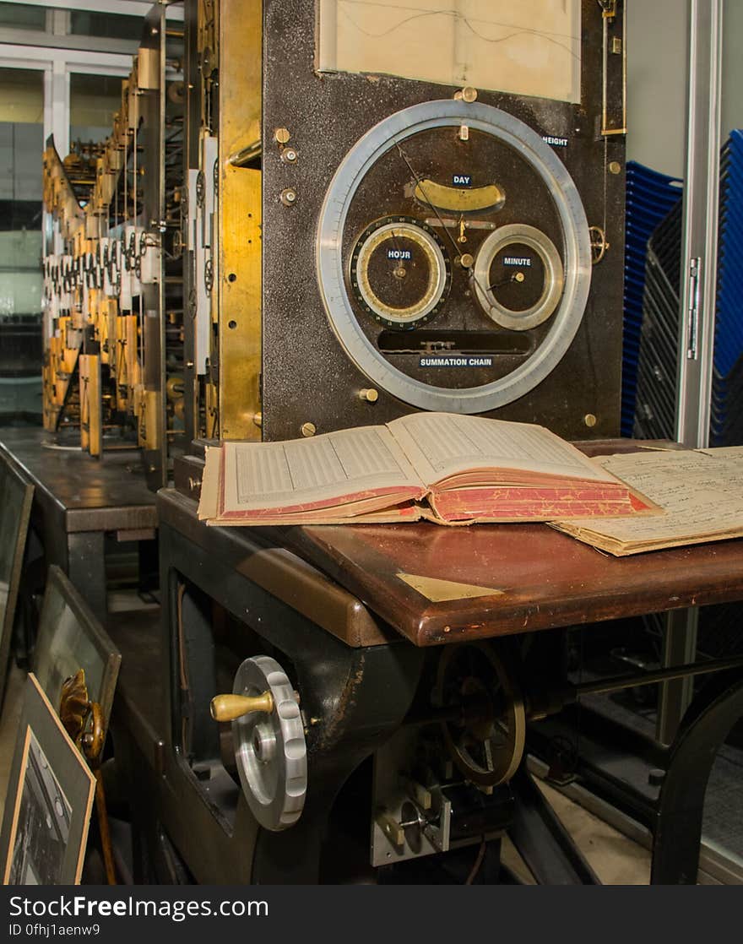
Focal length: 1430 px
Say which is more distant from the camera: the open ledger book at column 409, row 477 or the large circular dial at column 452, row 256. large circular dial
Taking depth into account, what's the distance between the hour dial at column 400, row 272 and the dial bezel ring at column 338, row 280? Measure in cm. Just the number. 8
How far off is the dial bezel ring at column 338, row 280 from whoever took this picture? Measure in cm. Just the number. 158
